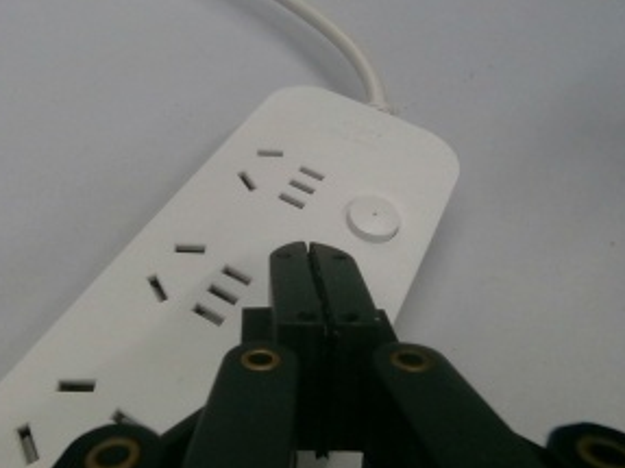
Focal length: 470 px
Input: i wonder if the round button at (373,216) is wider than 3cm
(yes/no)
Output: no
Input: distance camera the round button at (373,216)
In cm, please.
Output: about 12.7cm
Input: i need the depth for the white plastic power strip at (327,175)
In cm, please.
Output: about 13.7cm
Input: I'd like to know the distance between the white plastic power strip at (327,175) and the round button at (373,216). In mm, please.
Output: about 19mm
